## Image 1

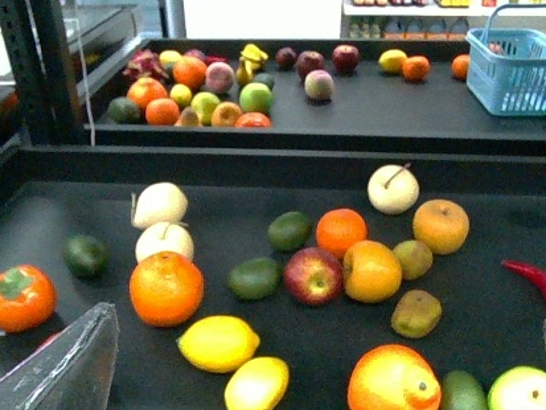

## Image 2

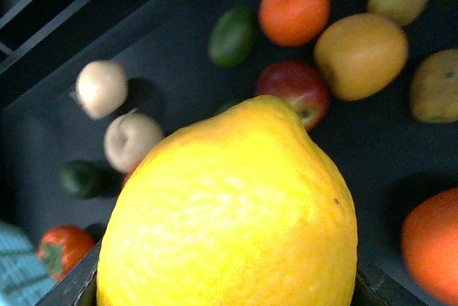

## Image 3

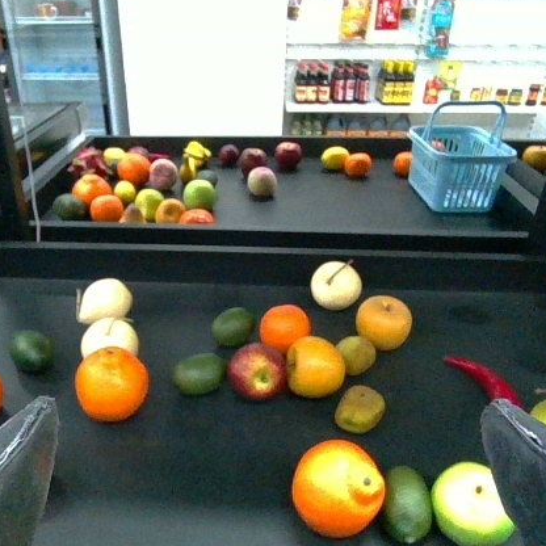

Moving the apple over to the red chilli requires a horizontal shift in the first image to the right.
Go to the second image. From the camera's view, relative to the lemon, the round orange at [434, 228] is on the right.
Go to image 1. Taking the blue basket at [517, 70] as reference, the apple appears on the left side in the photo.
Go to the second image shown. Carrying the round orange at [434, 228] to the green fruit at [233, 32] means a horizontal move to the left in the frame.
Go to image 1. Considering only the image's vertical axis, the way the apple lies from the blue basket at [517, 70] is down.
